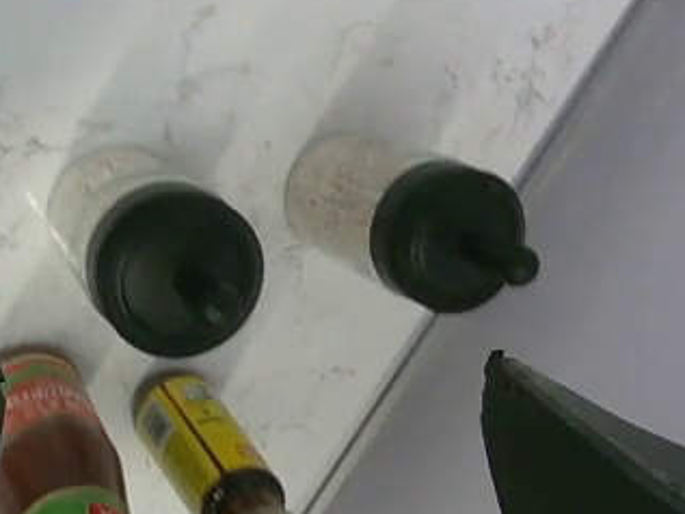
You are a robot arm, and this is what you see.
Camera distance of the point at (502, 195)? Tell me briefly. It's about 0.350 m away.
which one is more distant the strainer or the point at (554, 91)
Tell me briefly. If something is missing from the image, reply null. null
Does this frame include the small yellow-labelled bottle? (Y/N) Y
